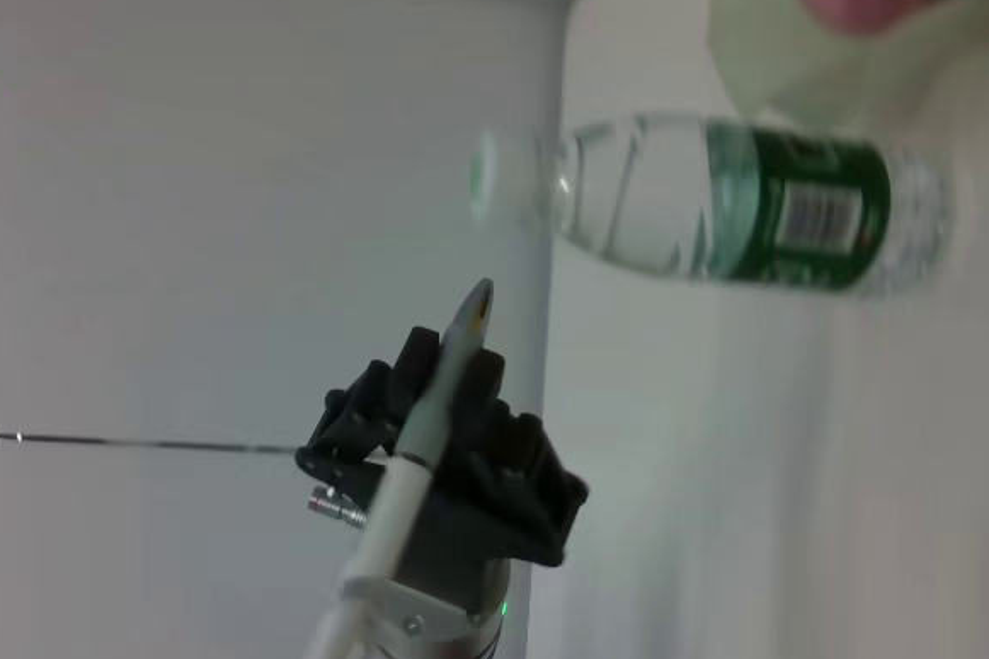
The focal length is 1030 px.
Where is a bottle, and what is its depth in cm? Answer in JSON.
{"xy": [666, 196], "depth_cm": 36.9}
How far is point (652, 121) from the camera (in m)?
0.375
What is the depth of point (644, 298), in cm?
66.9
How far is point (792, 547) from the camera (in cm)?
48.2
